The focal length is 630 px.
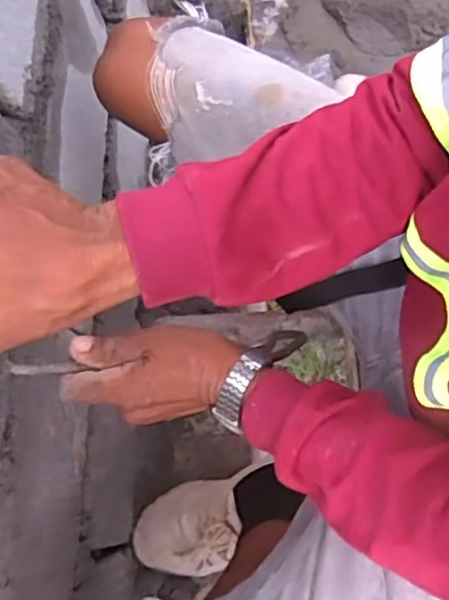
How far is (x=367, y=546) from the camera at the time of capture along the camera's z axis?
0.423 metres

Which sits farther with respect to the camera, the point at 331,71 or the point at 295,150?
the point at 331,71

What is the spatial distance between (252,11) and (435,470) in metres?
0.894

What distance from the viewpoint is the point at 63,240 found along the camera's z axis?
336 millimetres

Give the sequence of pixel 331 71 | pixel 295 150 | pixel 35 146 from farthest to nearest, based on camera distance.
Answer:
pixel 331 71 > pixel 35 146 > pixel 295 150

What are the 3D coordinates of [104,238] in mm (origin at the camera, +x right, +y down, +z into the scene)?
(-63, -35, 345)

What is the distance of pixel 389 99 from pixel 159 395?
277 millimetres

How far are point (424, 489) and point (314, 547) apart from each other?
0.172 meters

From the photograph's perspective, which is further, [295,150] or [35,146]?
[35,146]

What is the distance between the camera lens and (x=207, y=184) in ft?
1.131

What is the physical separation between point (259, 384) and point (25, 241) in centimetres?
21.4

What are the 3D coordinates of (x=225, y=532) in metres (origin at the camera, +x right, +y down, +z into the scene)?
(0.006, 0.291, 0.845)

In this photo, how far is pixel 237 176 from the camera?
1.149 feet

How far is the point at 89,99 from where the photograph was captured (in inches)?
29.36

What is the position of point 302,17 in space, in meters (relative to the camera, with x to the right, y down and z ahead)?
(0.134, -0.490, 1.025)

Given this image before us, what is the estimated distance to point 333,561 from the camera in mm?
507

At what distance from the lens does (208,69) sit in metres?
0.555

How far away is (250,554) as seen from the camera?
28.50 inches

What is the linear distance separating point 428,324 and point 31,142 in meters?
0.383

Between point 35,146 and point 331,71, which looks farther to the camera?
point 331,71

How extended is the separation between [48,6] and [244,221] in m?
0.404

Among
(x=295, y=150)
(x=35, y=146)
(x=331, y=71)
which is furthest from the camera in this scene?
(x=331, y=71)

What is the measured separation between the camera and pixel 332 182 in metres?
0.360
